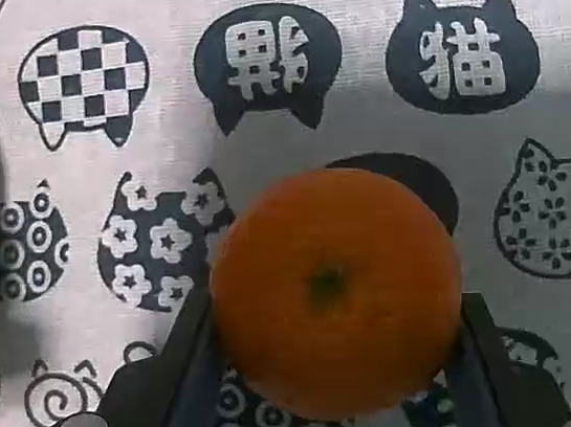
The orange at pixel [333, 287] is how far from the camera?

Depth: 3.8 inches.

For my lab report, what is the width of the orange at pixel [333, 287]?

Somewhere near 1.6 inches.

